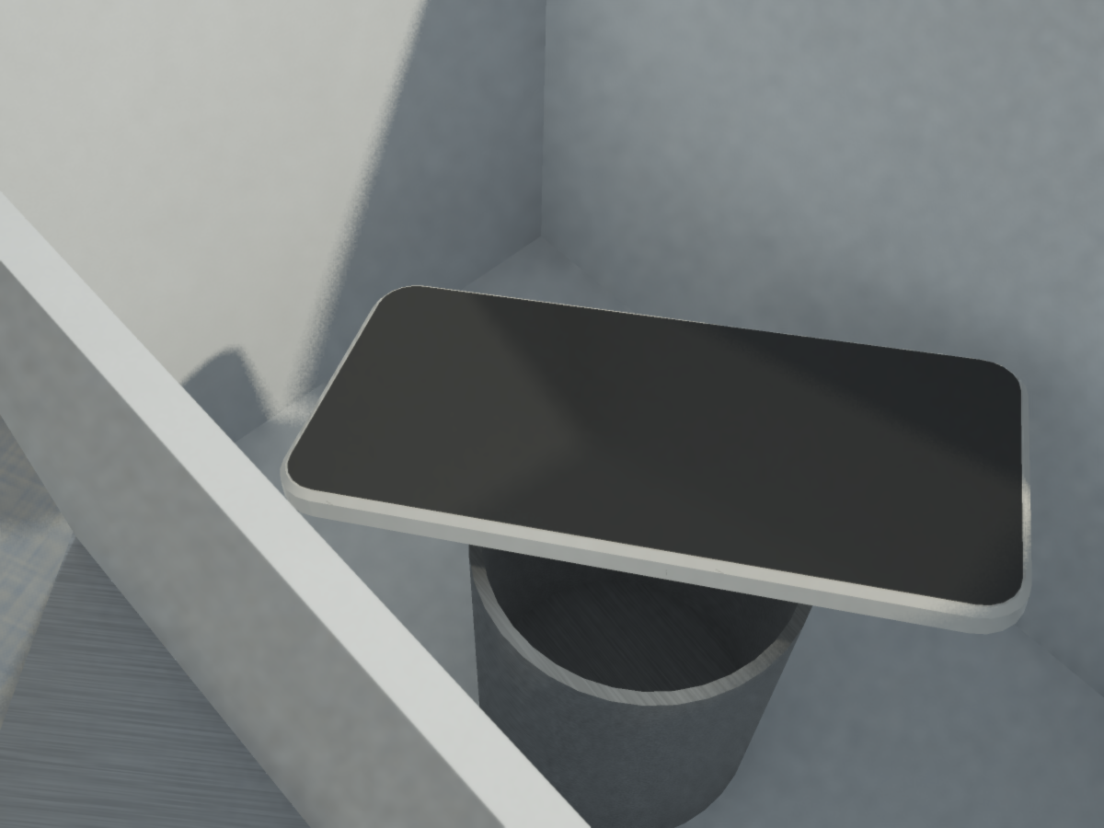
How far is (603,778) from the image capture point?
0.965 feet

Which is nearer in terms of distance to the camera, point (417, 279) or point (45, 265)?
point (45, 265)

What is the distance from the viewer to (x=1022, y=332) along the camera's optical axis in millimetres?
302

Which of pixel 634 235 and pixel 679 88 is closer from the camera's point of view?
pixel 679 88

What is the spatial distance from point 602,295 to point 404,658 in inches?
12.60

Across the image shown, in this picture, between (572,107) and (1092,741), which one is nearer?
(1092,741)

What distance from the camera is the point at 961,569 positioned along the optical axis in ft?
0.80

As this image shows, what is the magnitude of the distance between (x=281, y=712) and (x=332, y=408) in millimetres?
84

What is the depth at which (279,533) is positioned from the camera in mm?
141

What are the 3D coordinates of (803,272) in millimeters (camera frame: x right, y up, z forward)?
(73, 41, 354)

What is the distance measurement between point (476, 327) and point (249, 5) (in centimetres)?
9.4

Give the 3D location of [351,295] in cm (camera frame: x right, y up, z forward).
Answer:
(-6.5, 3.8, 39.8)

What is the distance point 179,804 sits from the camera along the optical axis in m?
0.34

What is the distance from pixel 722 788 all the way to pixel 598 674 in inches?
1.87

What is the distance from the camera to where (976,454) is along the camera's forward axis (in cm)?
26.5

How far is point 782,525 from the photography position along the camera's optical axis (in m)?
0.25

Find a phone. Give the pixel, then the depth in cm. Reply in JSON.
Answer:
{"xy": [682, 454], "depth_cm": 26.9}

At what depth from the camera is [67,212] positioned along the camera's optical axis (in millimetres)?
295
